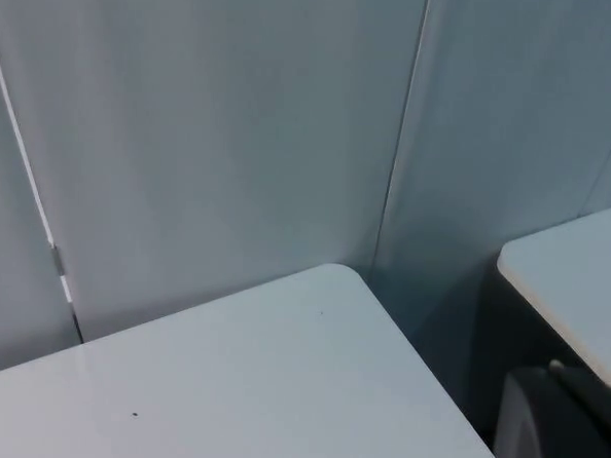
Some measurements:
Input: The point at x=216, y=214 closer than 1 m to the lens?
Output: Yes.
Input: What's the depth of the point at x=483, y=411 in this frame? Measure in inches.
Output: About 58.7 in from the camera.
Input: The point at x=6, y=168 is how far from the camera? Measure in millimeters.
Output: About 572 mm from the camera.
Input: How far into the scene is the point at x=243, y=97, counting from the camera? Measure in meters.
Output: Maybe 0.619 m.
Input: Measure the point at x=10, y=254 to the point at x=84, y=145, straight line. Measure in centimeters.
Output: They're about 14.8 cm apart.
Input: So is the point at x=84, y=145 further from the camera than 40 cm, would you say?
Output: Yes.
